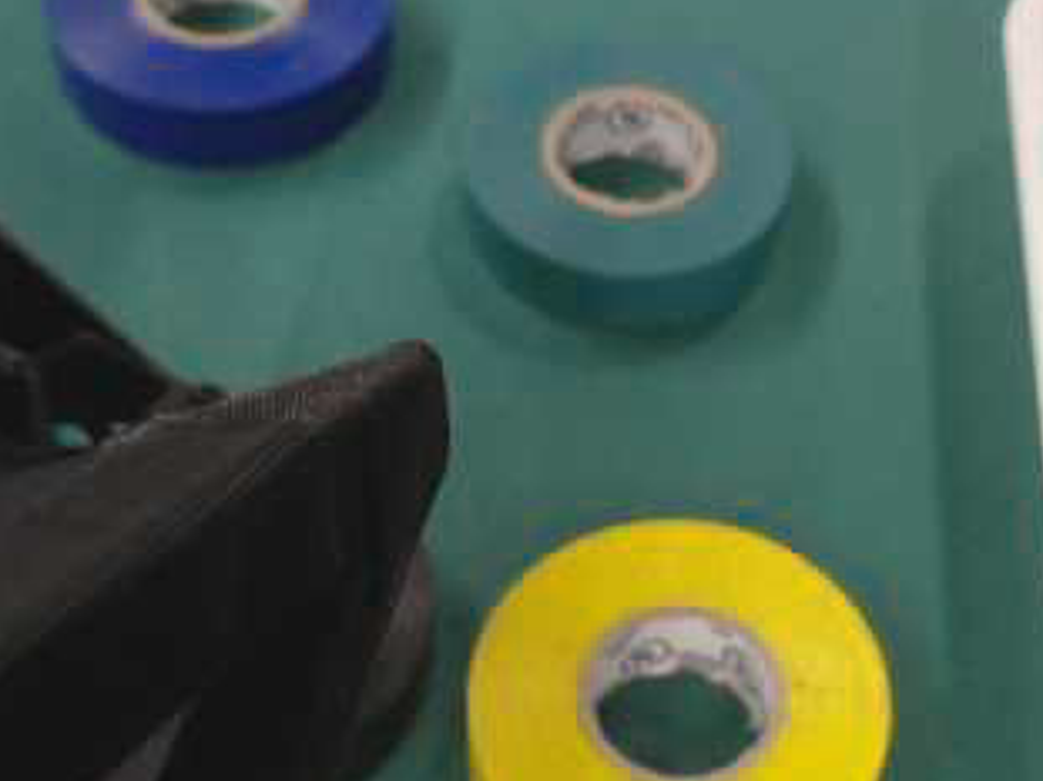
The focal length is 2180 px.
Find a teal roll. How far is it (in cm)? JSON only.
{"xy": [625, 165], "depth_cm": 47.8}
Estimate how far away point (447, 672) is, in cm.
39.5
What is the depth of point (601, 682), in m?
0.39
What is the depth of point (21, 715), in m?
0.09
